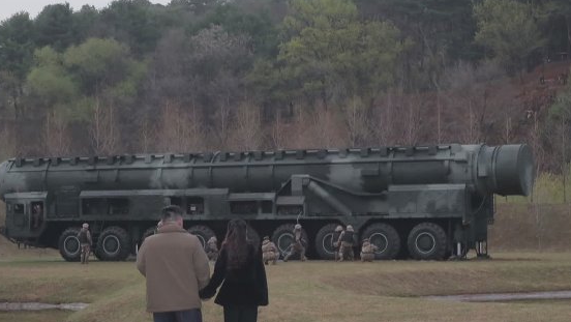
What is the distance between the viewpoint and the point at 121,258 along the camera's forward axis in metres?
46.0

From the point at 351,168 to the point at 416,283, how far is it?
30.7 feet

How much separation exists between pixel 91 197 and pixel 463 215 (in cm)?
1191

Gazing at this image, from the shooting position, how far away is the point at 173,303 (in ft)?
53.5

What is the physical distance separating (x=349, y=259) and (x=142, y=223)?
7.24m

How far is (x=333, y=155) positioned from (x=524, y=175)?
19.1ft

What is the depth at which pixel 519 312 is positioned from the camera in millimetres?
25906

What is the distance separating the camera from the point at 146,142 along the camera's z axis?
78.6 metres

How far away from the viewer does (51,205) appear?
47092 mm

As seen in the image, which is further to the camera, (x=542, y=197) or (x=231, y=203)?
(x=542, y=197)

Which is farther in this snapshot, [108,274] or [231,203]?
[231,203]

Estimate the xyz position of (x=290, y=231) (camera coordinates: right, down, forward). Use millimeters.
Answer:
(139, 2106, 44180)

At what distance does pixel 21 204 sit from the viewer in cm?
4712

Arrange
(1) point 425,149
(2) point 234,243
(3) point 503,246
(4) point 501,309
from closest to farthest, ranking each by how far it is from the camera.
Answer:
(2) point 234,243
(4) point 501,309
(1) point 425,149
(3) point 503,246

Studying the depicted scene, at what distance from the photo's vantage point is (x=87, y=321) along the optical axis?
28931 mm

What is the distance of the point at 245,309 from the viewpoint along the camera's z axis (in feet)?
54.6

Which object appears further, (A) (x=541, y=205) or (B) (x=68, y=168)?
(A) (x=541, y=205)

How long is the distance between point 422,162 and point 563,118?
33380 mm

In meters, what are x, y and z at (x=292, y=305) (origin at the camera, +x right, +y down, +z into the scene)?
(0.13, 2.76, 28.11)

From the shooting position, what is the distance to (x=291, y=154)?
4547cm

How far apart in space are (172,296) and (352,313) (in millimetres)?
10956

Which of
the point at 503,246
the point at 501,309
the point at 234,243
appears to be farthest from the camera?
the point at 503,246

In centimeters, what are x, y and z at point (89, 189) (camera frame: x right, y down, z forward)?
(-628, 93, 4713)
